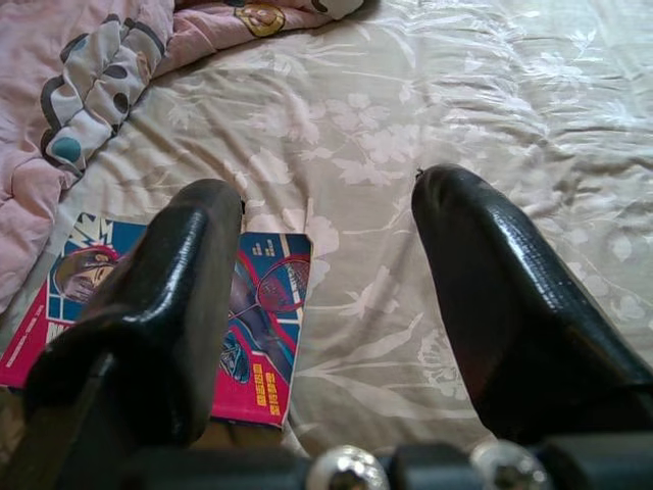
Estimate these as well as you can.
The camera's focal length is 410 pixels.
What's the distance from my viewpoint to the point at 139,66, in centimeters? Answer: 46.7 cm
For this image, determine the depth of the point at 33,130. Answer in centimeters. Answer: 40.0 cm
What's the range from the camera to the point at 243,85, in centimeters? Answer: 50.6 cm
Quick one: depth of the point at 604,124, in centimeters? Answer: 48.1 cm
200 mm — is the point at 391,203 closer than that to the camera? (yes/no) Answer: no
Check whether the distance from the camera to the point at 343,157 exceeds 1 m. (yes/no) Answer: no
